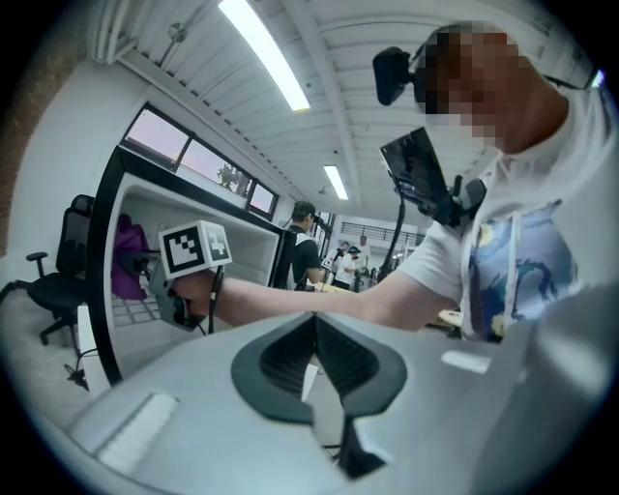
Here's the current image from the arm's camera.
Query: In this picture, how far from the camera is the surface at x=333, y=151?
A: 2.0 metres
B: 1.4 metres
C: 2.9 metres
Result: A: 2.0 metres
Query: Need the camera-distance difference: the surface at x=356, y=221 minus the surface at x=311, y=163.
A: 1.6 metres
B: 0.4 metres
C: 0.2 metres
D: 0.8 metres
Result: A: 1.6 metres
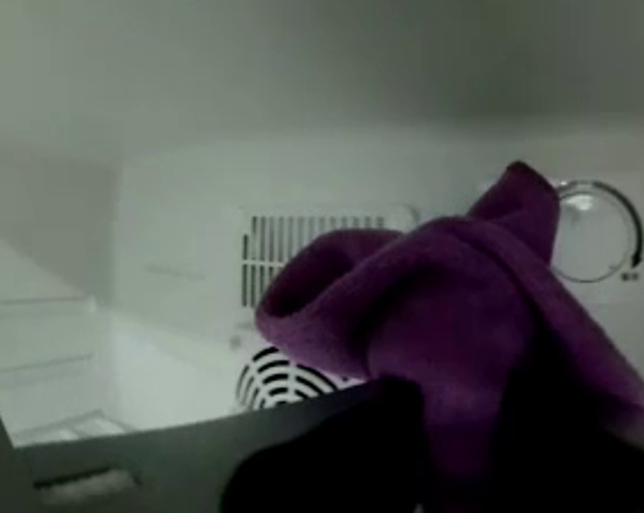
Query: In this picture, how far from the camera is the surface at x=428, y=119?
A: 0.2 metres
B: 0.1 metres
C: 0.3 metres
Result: B: 0.1 metres
